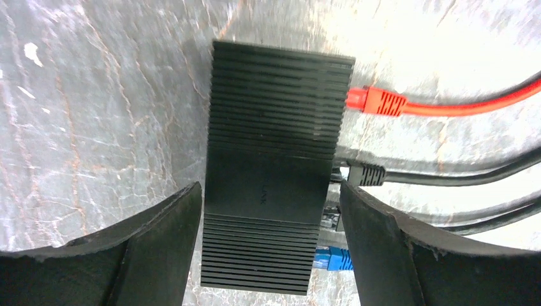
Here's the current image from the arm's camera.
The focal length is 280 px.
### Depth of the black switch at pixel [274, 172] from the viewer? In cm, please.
14.3

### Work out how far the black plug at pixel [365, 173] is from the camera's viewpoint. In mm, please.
155

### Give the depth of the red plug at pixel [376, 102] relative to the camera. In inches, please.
5.6

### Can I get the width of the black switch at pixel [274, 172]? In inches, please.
2.5

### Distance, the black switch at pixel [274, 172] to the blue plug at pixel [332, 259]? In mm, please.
73

